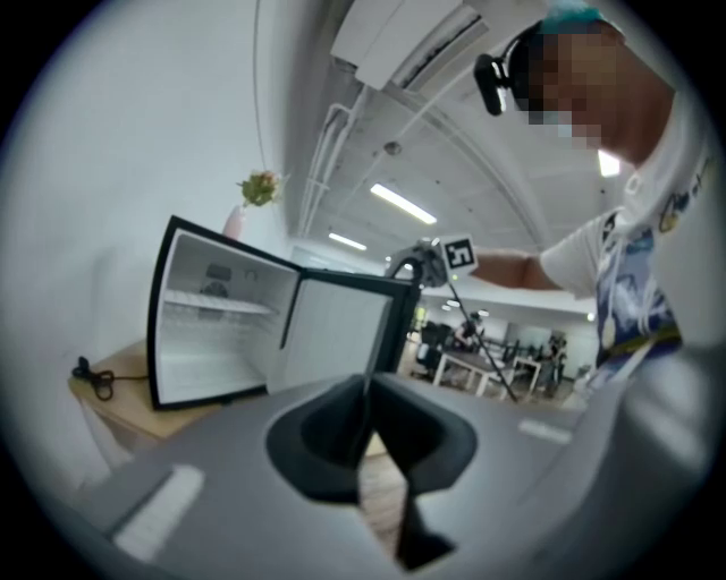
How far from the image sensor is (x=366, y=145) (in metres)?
2.295

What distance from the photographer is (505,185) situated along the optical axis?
180.9 centimetres

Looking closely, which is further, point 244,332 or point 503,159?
point 503,159

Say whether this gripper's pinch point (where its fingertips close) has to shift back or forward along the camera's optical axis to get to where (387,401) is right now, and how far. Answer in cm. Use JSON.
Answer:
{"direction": "back", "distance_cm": 2.6}

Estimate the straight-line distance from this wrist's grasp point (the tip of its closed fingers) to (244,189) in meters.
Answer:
0.670

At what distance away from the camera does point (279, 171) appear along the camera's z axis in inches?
74.22

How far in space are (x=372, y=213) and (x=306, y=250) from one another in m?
2.375

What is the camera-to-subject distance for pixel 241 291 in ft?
1.862

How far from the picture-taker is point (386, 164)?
2631 mm

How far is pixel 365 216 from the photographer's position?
4.663 metres

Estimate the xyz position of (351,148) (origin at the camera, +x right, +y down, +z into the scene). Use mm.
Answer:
(-223, -2428, 2439)

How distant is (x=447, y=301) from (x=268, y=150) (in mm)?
5177

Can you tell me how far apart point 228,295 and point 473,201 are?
12.639 ft

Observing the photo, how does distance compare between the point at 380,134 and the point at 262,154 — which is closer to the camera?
the point at 262,154

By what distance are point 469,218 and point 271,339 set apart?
4.258 m

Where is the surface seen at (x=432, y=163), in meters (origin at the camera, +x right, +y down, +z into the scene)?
(1.113, -2.058, 2.295)

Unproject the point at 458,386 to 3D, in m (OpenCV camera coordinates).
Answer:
(1.782, 1.829, 2.729)

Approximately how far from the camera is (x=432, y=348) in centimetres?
274.5

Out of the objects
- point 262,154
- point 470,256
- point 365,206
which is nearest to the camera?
point 470,256

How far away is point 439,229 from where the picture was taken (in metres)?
4.226

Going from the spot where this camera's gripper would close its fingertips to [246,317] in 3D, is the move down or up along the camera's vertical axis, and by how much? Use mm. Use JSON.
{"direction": "down", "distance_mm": 56}

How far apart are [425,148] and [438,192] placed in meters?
1.032

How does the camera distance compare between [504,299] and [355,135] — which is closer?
[355,135]

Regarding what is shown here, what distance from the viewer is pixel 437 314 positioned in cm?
494.4

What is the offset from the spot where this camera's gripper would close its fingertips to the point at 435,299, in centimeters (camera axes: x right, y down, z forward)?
(212.3, 23.5, 480.6)

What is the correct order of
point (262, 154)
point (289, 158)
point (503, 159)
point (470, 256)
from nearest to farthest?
point (470, 256)
point (262, 154)
point (503, 159)
point (289, 158)

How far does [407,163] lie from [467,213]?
1.740 meters
